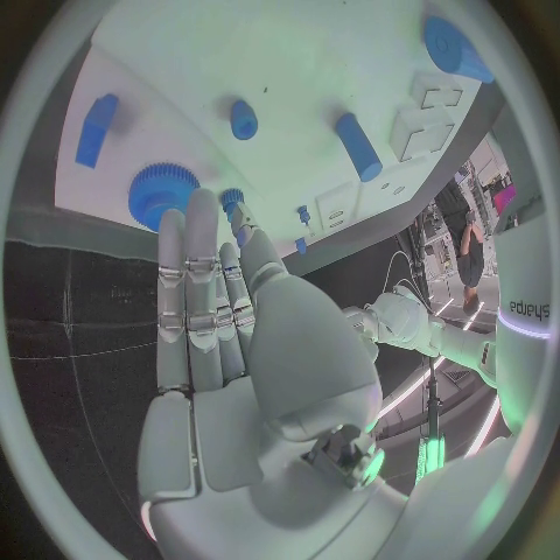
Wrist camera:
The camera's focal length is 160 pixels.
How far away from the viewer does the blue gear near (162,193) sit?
It's about 0.091 meters away.
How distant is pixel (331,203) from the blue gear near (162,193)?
The distance is about 0.197 meters.
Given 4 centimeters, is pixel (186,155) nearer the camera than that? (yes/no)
No.
